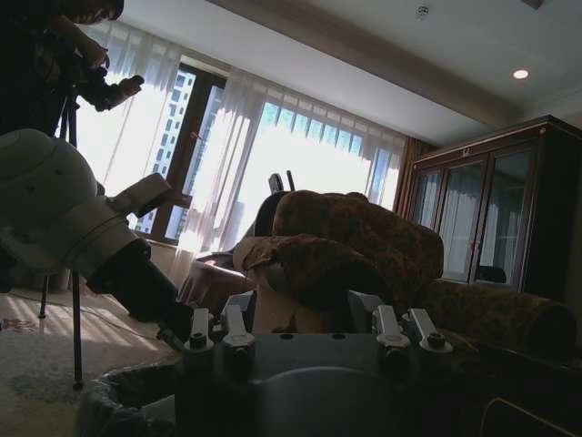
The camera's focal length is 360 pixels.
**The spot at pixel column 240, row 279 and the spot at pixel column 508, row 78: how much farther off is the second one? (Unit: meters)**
0.91 m

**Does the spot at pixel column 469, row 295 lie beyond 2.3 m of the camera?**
no

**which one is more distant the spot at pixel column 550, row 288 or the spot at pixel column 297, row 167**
the spot at pixel column 297, row 167

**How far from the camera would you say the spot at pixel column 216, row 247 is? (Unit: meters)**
3.32 m

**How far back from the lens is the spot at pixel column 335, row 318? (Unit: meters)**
1.03 m

